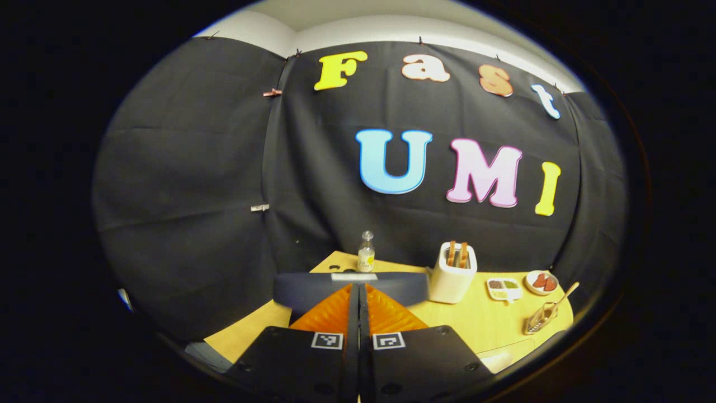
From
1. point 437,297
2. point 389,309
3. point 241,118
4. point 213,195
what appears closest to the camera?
point 389,309

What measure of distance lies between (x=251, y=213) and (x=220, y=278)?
42.1cm

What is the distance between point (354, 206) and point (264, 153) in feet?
1.952

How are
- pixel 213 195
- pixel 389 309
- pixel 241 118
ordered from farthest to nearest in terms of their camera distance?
1. pixel 241 118
2. pixel 213 195
3. pixel 389 309

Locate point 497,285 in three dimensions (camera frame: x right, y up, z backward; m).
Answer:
(0.554, -0.363, -0.487)

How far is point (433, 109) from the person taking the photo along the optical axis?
63.2 cm

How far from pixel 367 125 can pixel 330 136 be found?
7.29 inches

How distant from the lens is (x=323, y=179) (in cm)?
83.2

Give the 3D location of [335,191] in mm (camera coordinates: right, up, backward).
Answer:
(-107, 72, -832)

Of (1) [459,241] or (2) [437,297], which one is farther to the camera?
(1) [459,241]

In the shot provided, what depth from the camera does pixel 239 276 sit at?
0.706 meters

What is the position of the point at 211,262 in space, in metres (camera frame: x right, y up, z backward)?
(-0.665, -0.294, -0.563)

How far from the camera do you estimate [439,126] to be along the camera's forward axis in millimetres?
643

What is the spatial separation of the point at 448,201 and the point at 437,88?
603mm

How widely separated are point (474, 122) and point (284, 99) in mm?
1012

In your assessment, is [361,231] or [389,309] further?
[361,231]

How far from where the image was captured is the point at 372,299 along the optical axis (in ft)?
0.371

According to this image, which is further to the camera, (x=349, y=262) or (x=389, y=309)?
(x=349, y=262)

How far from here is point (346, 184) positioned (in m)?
0.822

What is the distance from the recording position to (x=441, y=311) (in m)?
0.429

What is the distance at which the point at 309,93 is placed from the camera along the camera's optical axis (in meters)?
0.773

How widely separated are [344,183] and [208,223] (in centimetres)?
66.5

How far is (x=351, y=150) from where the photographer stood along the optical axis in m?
0.782
